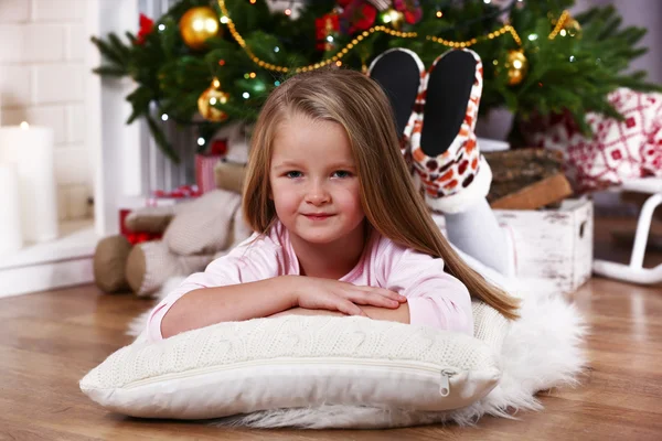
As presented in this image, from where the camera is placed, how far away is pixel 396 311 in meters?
1.21

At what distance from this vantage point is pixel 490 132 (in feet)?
10.3

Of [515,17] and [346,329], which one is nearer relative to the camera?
[346,329]

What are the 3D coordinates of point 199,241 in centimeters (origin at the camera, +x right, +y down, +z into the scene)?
(-32, 5, 210)

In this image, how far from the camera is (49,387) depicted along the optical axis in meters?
1.34

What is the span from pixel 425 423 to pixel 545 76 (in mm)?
1224

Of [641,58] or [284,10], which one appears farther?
[641,58]

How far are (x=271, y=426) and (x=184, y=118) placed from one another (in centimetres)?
154

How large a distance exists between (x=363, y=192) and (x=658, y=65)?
255 centimetres

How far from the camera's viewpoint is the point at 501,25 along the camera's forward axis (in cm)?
231

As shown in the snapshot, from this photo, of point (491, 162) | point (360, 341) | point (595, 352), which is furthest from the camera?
point (491, 162)

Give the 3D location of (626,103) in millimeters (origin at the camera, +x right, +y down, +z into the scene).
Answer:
(824, -328, 2453)

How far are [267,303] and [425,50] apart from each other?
3.48ft

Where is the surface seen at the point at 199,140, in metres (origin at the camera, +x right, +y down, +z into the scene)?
(-0.38, -0.23, 2.53)

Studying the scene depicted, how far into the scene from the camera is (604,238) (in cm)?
290

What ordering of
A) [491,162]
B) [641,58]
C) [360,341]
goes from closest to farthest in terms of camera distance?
[360,341] → [491,162] → [641,58]

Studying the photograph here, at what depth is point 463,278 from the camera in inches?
53.4

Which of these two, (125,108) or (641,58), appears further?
(641,58)

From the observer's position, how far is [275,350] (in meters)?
1.10

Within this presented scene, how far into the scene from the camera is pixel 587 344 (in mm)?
1618

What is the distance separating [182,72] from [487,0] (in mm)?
808

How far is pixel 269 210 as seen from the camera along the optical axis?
56.3 inches

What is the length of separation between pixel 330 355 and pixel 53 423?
39 centimetres
